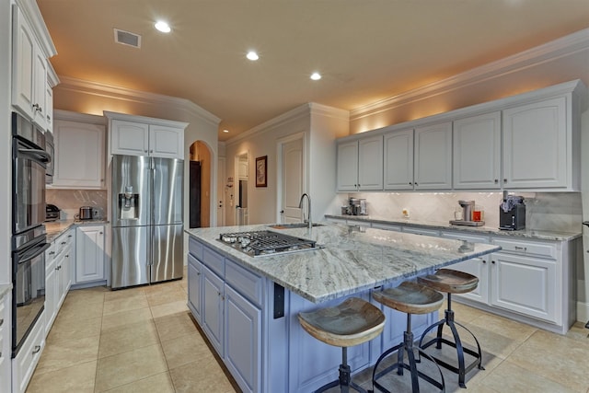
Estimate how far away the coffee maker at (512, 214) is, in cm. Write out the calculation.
Endpoints: (512, 195), (512, 230)
True size: about 36.9 cm
Size in pixels = 230 - 195 = 35 px
Focal length: about 280 px
Distance from the camera = focal length * true size / size in pixels = 280 * 36.9 / 35 = 295.2 cm
